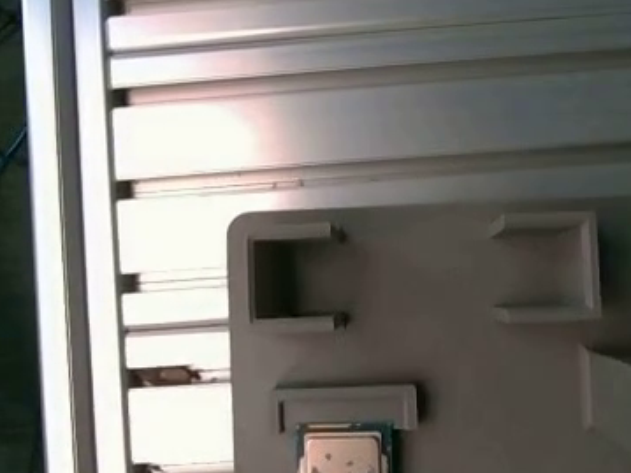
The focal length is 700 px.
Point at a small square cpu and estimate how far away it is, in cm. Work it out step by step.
Position in the image: (343, 458)
Edges: (297, 471), (392, 471)
Apparent span = 392 − 297 = 95 px
Physical span ≈ 3.7 cm
Distance = focal length × physical span / apparent span = 700 × 3.7 / 95 = 27.3 cm
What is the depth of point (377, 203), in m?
0.291
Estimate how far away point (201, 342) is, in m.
0.291
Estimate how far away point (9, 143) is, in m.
1.149
